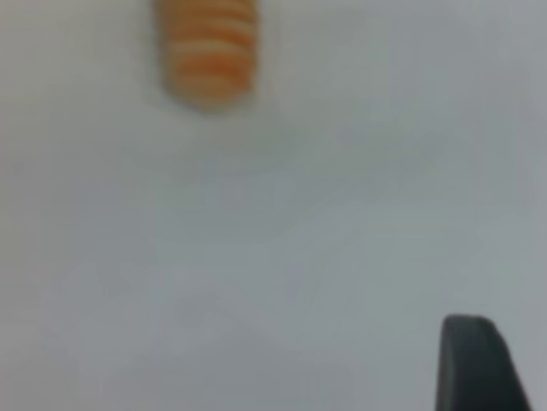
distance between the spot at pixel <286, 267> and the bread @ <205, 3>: 6.5 in
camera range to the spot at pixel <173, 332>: 16.9 in
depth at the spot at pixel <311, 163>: 18.5 in
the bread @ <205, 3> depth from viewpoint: 18.0 in
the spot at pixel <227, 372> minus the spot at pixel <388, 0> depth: -3.6 in
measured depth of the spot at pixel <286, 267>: 17.6 in
